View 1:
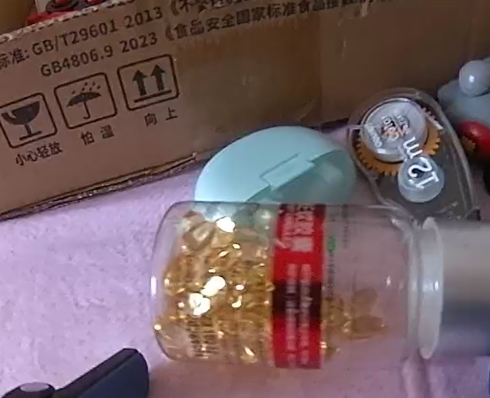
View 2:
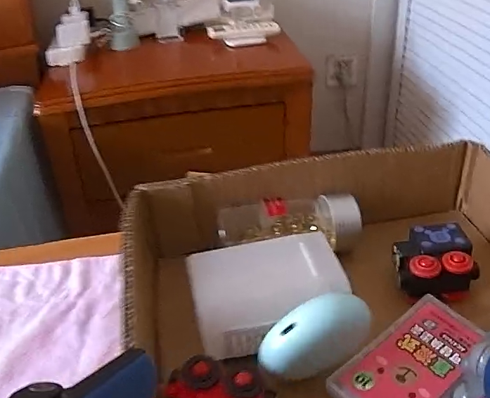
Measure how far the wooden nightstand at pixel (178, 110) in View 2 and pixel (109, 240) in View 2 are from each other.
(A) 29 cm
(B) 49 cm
B

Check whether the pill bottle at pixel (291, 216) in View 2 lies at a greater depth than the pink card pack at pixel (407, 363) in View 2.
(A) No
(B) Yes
B

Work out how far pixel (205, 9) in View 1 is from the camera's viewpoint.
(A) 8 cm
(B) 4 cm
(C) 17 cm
C

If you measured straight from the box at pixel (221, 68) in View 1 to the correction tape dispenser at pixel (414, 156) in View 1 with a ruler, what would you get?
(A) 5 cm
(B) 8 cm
B

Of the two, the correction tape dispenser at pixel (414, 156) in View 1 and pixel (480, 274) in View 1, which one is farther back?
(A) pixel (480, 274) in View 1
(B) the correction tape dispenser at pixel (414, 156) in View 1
B

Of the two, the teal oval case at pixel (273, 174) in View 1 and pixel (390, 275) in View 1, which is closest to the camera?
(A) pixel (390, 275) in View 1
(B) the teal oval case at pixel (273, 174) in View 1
A

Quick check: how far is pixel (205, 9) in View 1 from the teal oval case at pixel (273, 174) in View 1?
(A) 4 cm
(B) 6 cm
B

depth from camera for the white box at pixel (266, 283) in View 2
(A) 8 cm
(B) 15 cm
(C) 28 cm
C

